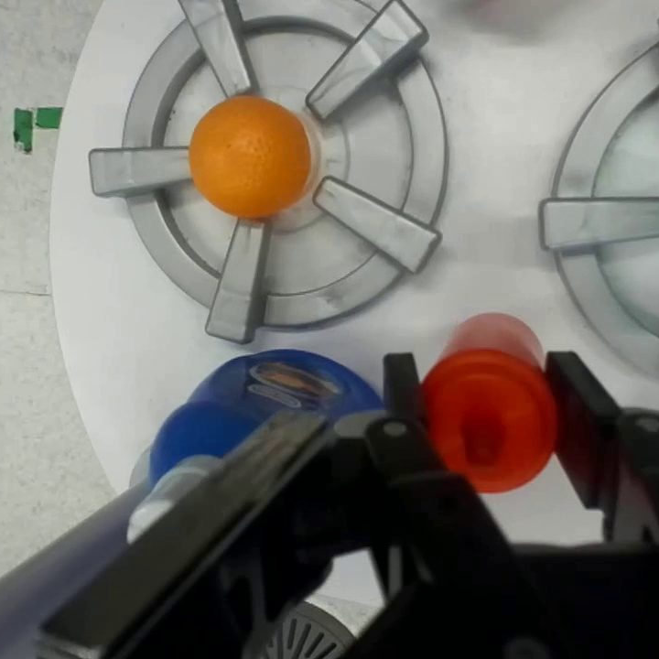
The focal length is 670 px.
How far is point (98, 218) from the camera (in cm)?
29.3
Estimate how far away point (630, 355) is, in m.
0.247
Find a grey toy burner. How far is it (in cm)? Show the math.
Pixel: (286, 273)
Endpoints: (91, 171), (446, 171)
Span in the image = 446 − 91 = 355 px
Real span ≈ 13.8 cm
Depth = focal length × real span ÷ span in the image = 670 × 13.8 ÷ 355 = 26.0 cm
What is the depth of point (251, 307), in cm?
26.3
